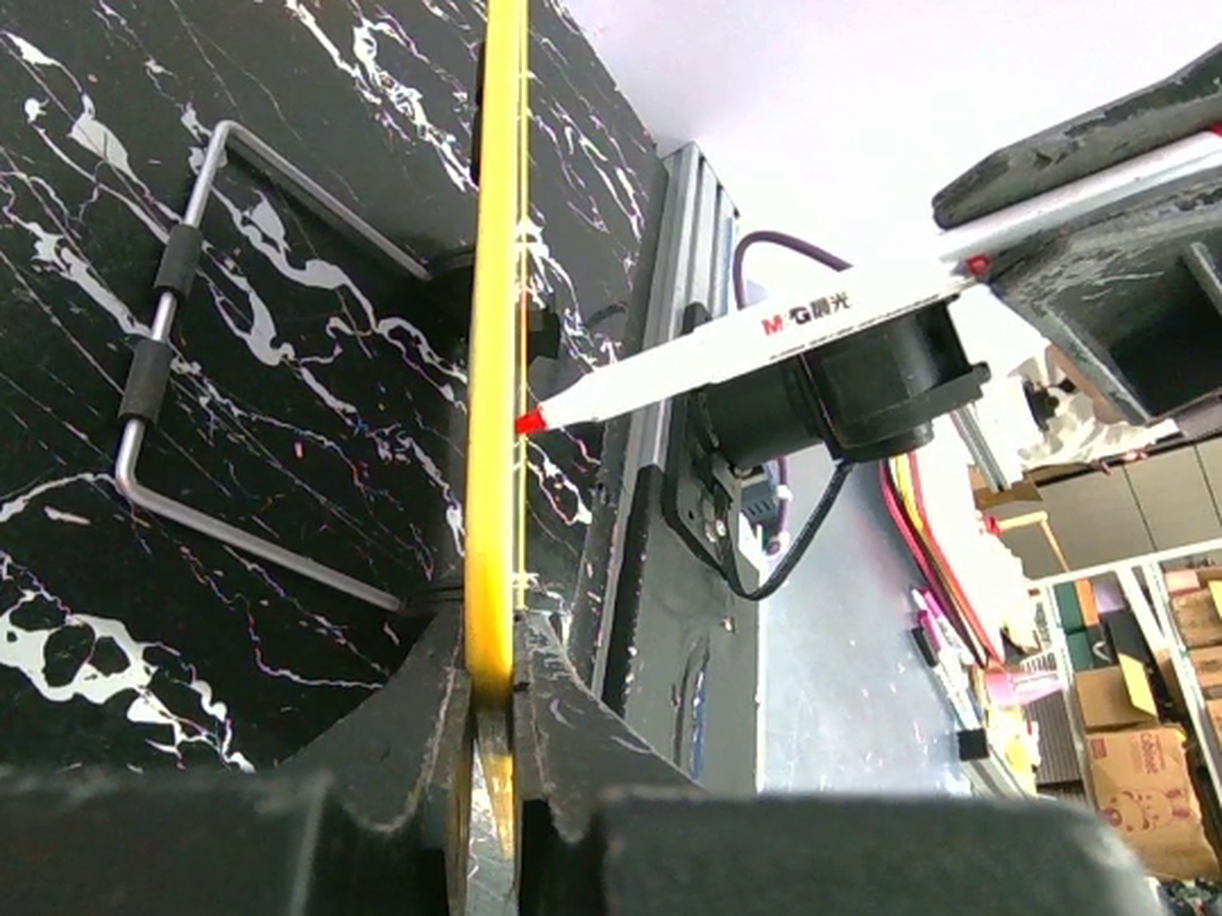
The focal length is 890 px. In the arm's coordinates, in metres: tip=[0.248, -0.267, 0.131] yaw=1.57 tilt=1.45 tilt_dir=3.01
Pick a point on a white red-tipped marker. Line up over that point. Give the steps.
White red-tipped marker: pixel (769, 341)
Spot straight below the gripper: (128, 756)
Offset right in the image ≈ 0.011 m
Offset up in the image ≈ 0.041 m
Image right, in the arm's axes = (cos(yaw), sin(yaw)) = (cos(1.57), sin(1.57)) = (0.001, 1.000)
Image up, in the arm's axes = (-sin(yaw), cos(yaw)) = (-1.000, 0.001)
Move = offset right · image right + offset up · image up = 0.011 · (0.001, 1.000) + 0.041 · (-1.000, 0.001) = (-0.041, 0.011) m
Goal = tip + move = (0.248, -0.267) + (-0.041, 0.011) = (0.207, -0.256) m
Length of the move = √((-0.041)² + 0.011²) = 0.042 m
Lined up to begin with (within 0.02 m)? 0.042 ≥ 0.02, so no
